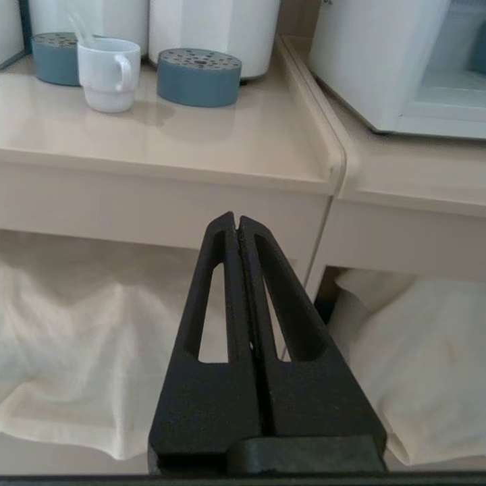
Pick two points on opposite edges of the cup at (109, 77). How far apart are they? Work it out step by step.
True span ~ 9.6 cm
Edge pixels: (109, 38), (109, 112)
Span in pixels = 112 - 38 = 74 px
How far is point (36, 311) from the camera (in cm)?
71.0
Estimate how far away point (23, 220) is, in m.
0.497
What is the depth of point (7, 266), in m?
0.717
